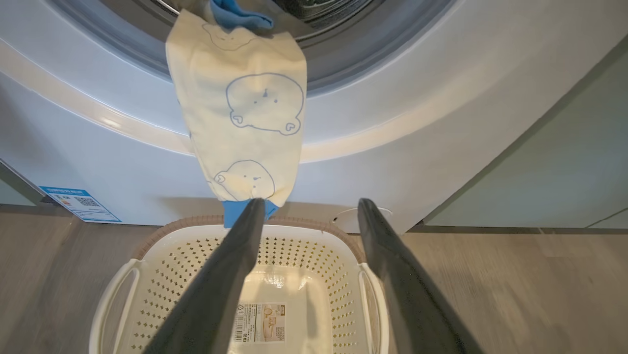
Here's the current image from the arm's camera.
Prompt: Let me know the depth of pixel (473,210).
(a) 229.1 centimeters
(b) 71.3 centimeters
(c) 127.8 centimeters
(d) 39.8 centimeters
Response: d

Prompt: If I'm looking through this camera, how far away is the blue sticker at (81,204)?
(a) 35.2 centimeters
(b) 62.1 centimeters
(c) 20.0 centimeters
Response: a

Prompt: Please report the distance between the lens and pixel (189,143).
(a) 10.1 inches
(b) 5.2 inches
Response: a

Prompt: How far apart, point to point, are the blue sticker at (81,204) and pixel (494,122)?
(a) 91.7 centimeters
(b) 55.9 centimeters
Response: b

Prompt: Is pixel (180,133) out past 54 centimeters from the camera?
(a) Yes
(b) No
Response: b

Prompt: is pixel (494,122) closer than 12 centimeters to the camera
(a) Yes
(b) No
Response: b

